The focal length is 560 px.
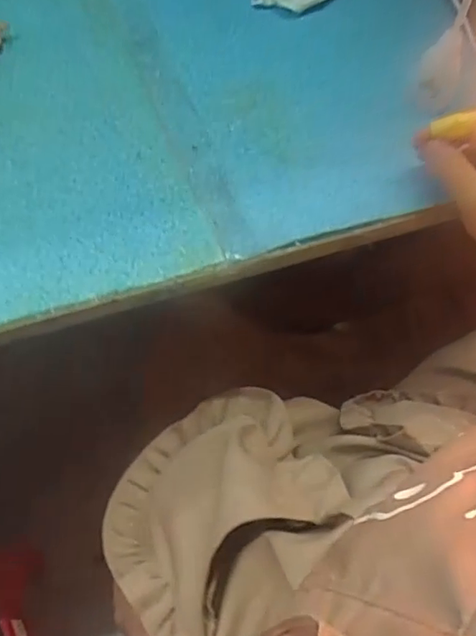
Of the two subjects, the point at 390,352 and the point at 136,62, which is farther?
the point at 390,352

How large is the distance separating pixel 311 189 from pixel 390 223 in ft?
0.210

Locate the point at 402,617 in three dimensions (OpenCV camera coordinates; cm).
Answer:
(5.6, 10.3, 20.1)

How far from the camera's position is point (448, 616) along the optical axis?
0.608 feet

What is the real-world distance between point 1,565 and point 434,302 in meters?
0.769

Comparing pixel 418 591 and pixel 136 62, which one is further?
pixel 136 62

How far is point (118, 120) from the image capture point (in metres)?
0.453

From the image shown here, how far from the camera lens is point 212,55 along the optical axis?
0.503 meters

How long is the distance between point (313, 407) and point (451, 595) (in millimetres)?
322

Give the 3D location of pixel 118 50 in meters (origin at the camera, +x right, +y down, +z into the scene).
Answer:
(-0.107, -0.238, 0.489)

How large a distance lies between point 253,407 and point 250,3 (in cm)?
37.4

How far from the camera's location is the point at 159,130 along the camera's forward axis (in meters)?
0.450

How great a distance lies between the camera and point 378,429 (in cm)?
43.4

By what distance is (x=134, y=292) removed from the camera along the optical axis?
388 mm

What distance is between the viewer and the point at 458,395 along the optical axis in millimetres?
552

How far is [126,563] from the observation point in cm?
44.1

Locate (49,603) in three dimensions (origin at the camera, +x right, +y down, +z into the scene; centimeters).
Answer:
(-30.9, 46.7, 91.7)

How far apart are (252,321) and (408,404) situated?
20.0 cm

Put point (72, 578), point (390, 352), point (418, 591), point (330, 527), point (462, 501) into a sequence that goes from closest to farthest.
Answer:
1. point (418, 591)
2. point (462, 501)
3. point (330, 527)
4. point (390, 352)
5. point (72, 578)

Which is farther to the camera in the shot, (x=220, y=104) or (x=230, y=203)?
(x=220, y=104)

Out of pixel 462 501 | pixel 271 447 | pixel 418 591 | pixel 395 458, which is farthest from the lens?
pixel 271 447

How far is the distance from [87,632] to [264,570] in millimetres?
700

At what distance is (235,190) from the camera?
1.410ft
